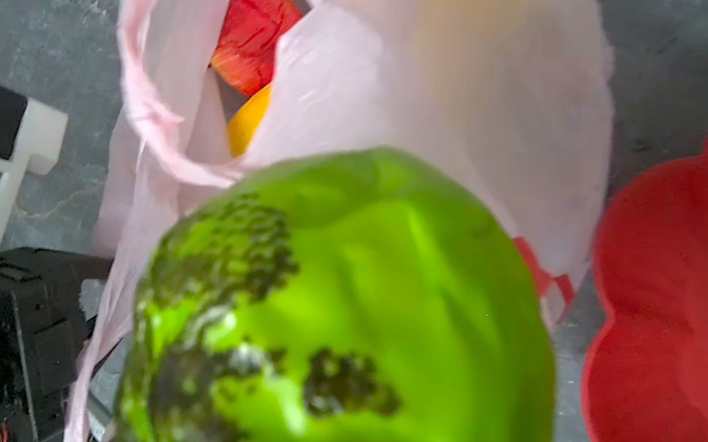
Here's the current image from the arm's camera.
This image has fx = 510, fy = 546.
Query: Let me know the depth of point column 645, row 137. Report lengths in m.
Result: About 0.321 m
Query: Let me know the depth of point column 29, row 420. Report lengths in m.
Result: About 0.221 m
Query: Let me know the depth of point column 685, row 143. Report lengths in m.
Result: About 0.317 m
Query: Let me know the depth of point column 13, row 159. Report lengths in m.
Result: About 0.223 m
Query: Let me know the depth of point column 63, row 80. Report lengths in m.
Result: About 0.414 m
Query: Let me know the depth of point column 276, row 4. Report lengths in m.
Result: About 0.316 m
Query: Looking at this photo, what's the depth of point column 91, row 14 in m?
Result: About 0.415 m
